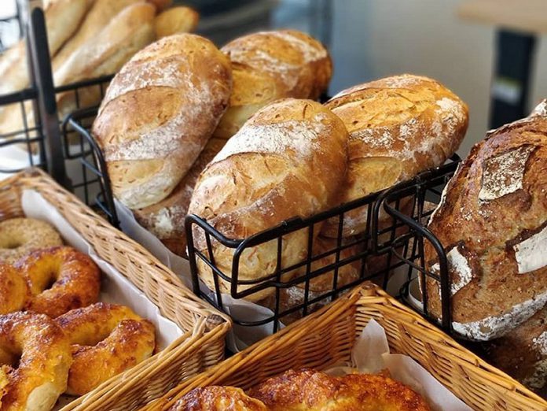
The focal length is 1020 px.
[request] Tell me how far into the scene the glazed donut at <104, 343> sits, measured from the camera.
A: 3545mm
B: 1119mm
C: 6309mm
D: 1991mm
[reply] B: 1119mm
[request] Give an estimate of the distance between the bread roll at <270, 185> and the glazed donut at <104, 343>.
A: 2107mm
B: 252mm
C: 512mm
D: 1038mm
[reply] B: 252mm
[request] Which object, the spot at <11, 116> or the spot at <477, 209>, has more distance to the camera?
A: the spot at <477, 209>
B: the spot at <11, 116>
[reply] B: the spot at <11, 116>
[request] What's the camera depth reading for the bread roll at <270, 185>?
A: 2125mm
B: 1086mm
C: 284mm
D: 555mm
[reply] B: 1086mm
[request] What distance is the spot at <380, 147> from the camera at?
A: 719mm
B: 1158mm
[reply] B: 1158mm
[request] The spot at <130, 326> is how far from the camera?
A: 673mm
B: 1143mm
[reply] B: 1143mm
